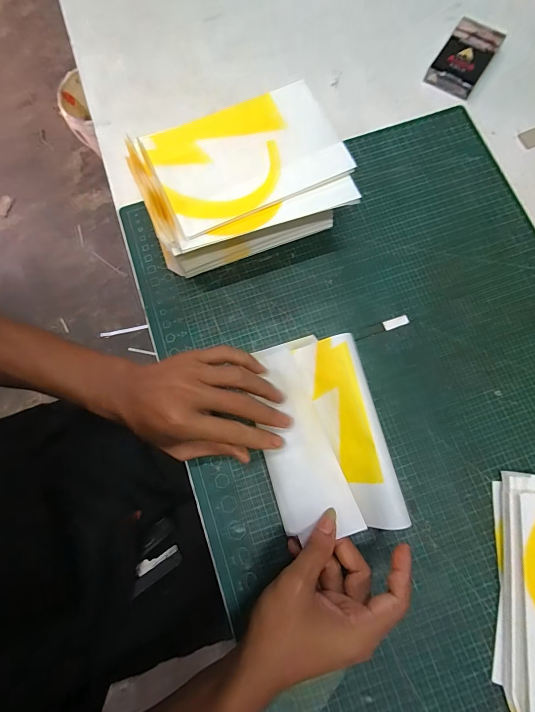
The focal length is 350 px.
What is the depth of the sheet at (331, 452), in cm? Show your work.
Opposite edges: (293, 341), (350, 536)
Actual span ~ 18.8 cm
Span in pixels = sqrt((350 - 293)**2 + (536 - 341)**2) = 203 px
Distance = focal length * actual span / span in pixels = 350 * 18.8 / 203 = 32.4 cm
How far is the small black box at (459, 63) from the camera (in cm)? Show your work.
Opposite edges: (485, 25), (443, 91)
Actual span ~ 9.9 cm
Span in pixels = sqrt((485 - 443)**2 + (91 - 25)**2) = 78 px
Distance = focal length * actual span / span in pixels = 350 * 9.9 / 78 = 44.4 cm
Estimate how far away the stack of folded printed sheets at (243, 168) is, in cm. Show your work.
Opposite edges: (148, 215), (346, 145)
Actual span ~ 22.4 cm
Span in pixels = sqrt((346 - 148)**2 + (215 - 145)**2) = 210 px
Distance = focal length * actual span / span in pixels = 350 * 22.4 / 210 = 37.3 cm
